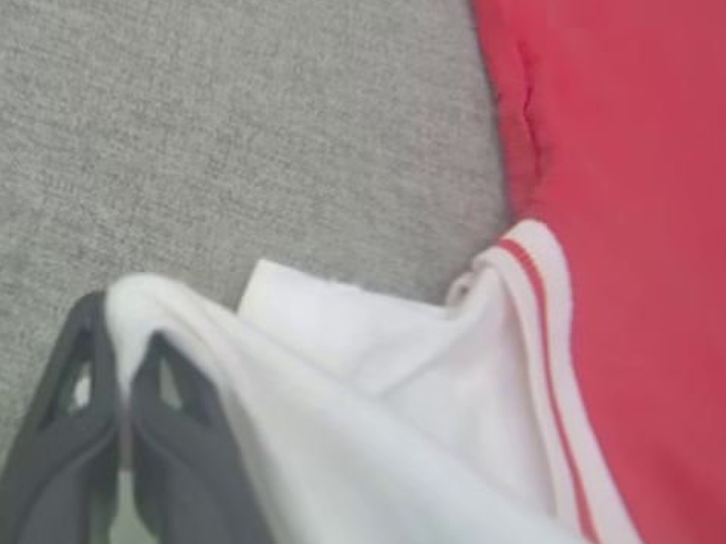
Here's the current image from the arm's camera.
The real-world distance between the surface at column 520, row 263 and the surface at column 376, row 57 is approximately six centimetres.
Measured from the camera, the surface at column 665, row 365 is eighteen centimetres away.
The depth of the surface at column 613, row 265 is nineteen centimetres.
The surface at column 20, row 133 and the surface at column 152, row 233 sit about three centimetres from each other.
Looking through the camera, the surface at column 22, row 214 is about twelve centimetres away.
In this photo, of the surface at column 520, row 263 and the surface at column 152, row 233, the more distant one is the surface at column 520, row 263.
The distance from the camera to the surface at column 20, row 133 is thirteen centimetres.
The straight-line distance between the surface at column 665, row 365 and the surface at column 22, row 214 is fourteen centimetres.
